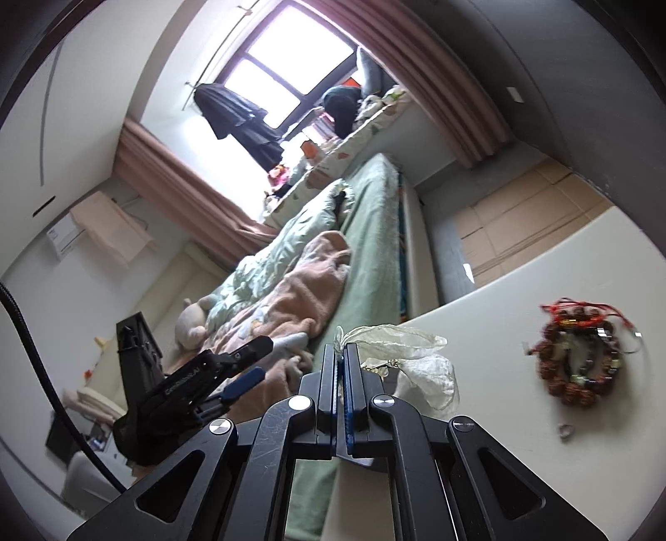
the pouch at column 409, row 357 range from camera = 0.141 m.
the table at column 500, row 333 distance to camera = 0.231 m.
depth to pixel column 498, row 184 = 1.057 m.
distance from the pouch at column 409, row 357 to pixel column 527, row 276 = 0.213 m.
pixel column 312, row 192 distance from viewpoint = 1.750 m.
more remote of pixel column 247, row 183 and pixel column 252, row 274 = Pixel column 247, row 183.
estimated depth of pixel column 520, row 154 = 1.029 m.
